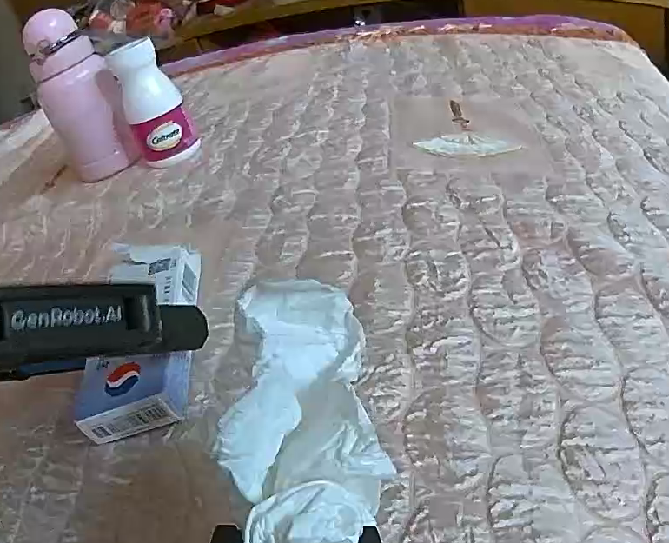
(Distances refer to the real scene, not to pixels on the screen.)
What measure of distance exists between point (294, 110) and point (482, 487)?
1.242ft

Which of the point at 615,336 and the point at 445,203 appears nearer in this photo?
the point at 615,336

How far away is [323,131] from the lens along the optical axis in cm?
40.7

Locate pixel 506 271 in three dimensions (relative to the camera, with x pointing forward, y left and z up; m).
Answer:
(0.243, -0.080, 0.003)

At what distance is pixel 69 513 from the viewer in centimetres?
18.0

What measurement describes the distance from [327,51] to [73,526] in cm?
57.5

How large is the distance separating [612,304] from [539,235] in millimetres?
57

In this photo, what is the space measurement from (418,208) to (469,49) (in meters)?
0.324

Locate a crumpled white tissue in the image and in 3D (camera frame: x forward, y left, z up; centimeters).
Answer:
(302, 418), at (12.7, 0.8, -3.6)

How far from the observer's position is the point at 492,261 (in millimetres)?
248

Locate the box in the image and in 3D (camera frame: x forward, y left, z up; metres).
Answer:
[142, 392], at (0.196, 0.075, -0.045)

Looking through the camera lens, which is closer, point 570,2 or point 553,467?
point 553,467

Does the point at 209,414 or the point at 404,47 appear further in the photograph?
the point at 404,47

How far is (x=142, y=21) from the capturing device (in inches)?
54.30

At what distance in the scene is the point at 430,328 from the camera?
0.221 metres

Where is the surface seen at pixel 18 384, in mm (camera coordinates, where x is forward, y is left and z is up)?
(252, 172, -54)

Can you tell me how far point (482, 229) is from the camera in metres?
0.269

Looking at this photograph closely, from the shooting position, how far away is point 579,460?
159 millimetres

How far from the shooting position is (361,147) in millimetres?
372
